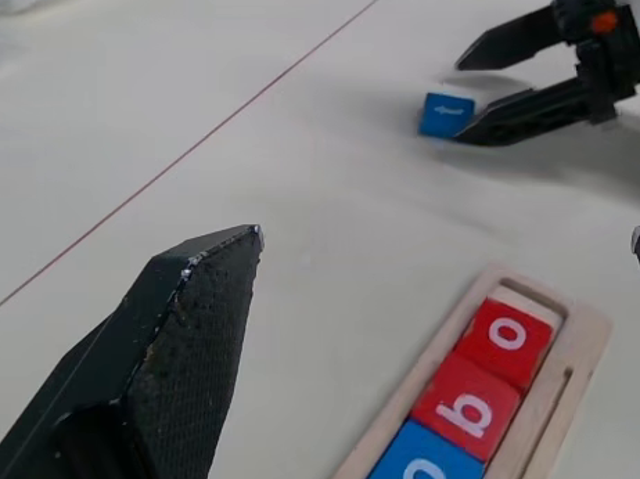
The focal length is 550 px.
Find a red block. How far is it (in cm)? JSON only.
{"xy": [464, 404], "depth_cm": 19.8}
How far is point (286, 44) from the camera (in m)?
0.358
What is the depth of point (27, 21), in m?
0.364
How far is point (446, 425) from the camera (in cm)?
19.2
